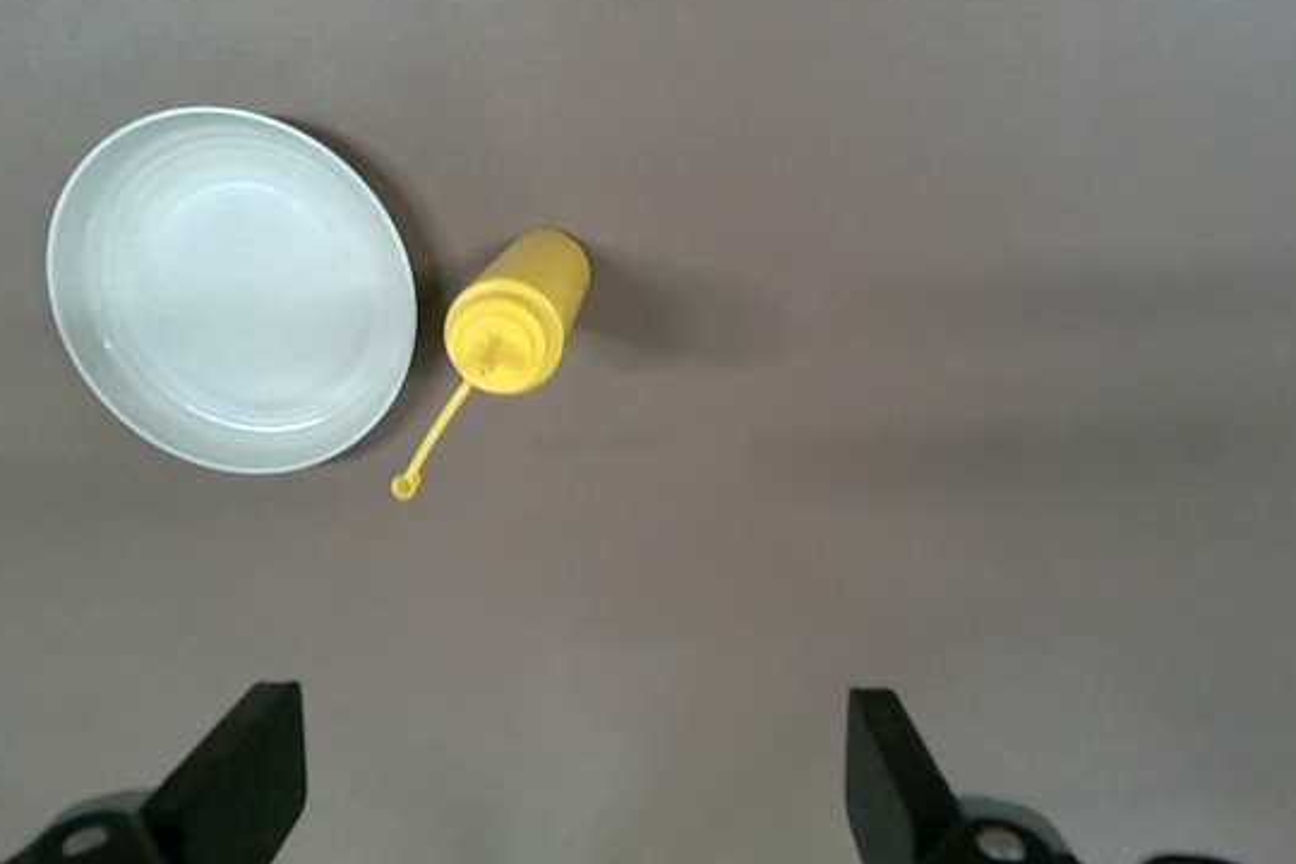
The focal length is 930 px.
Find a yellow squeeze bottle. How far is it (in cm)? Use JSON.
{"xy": [512, 318], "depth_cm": 35.8}
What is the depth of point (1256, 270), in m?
0.483
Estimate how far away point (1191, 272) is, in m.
0.485
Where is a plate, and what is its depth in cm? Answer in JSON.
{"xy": [231, 282], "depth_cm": 50.6}
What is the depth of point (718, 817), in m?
0.606
